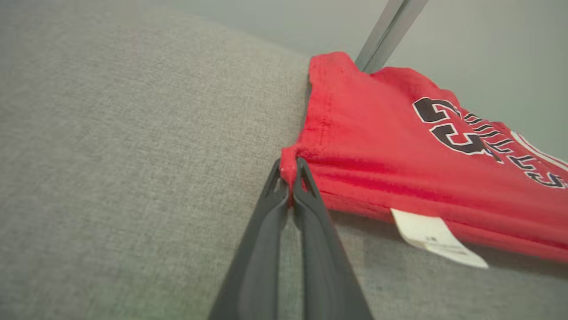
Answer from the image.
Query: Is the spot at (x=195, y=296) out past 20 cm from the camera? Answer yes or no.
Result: No
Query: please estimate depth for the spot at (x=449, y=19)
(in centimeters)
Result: I'd estimate 48.5 cm.
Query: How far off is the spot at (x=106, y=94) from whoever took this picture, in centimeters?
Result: Close to 13.1 cm.
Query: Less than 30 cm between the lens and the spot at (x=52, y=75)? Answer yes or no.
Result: Yes
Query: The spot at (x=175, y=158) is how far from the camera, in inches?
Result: The spot at (x=175, y=158) sits about 4.6 in away.
